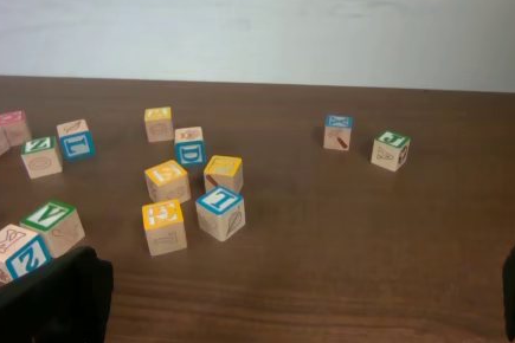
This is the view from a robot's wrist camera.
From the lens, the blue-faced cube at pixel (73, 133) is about 42.3 centimeters away.
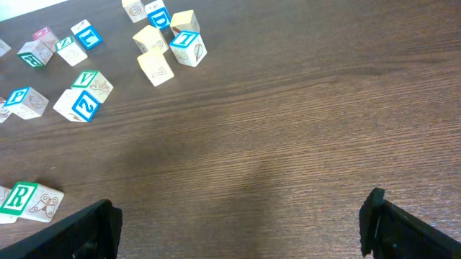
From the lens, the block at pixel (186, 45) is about 28.3 centimeters away.
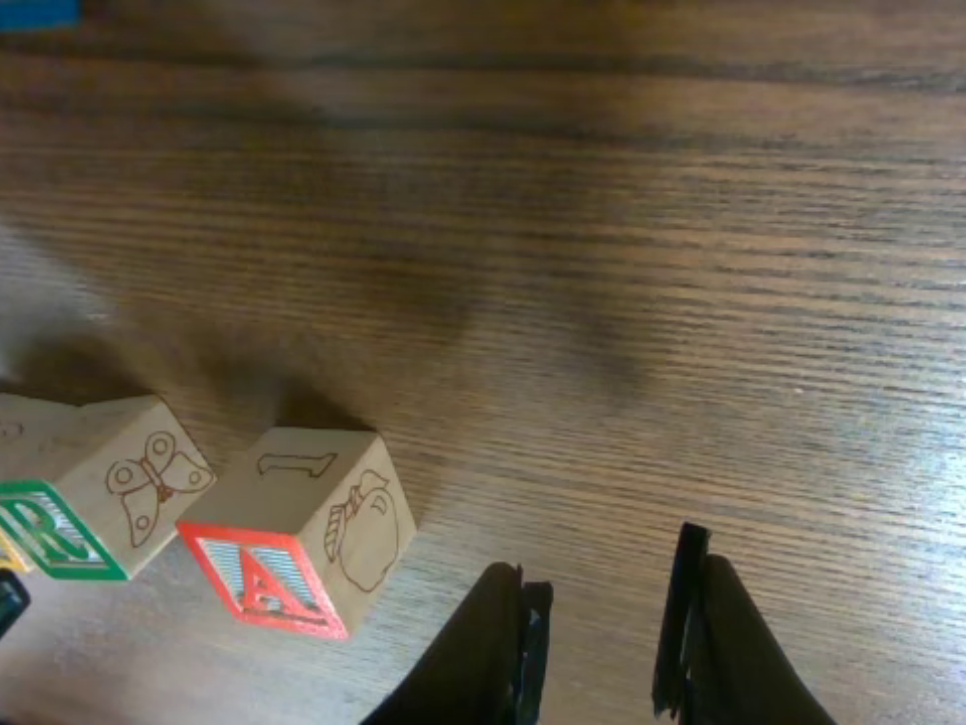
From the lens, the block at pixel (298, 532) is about 11.7 centimeters away.
